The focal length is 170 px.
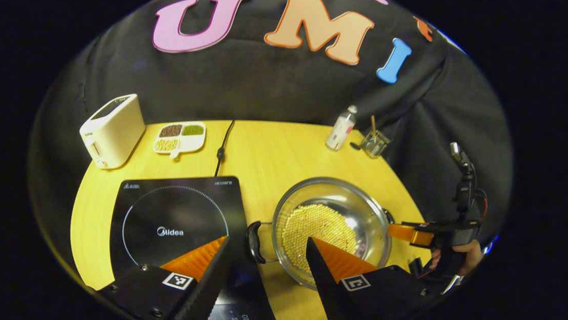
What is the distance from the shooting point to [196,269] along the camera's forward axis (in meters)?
0.074

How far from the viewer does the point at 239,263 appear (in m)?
0.192

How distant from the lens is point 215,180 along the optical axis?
11.69 inches

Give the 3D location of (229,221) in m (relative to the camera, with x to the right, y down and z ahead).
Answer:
(-0.090, 0.115, 0.241)

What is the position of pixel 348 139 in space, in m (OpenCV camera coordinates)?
(0.290, -0.110, 0.689)

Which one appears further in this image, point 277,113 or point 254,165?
point 277,113

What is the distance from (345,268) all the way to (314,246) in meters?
0.046

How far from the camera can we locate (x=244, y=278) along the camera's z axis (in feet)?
0.575

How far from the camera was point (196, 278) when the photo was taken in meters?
0.061

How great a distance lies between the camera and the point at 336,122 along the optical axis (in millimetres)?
504

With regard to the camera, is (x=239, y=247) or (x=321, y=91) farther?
(x=321, y=91)

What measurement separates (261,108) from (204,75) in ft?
0.805

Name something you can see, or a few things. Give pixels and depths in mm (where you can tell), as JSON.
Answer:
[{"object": "steel pot", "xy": [347, 199], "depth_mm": 330}, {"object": "wooden table", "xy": [276, 153], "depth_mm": 481}, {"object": "small bottle", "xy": [341, 128], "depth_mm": 495}, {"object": "glass holder", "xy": [374, 143]}, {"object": "white toaster", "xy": [112, 130]}, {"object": "black induction cooktop", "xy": [176, 225], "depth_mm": 202}]

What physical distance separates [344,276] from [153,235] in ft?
0.893

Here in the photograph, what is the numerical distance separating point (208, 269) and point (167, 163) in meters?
0.374

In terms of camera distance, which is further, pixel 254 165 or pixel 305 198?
pixel 254 165

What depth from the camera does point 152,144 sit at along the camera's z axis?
373 mm

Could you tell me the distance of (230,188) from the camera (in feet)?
0.966
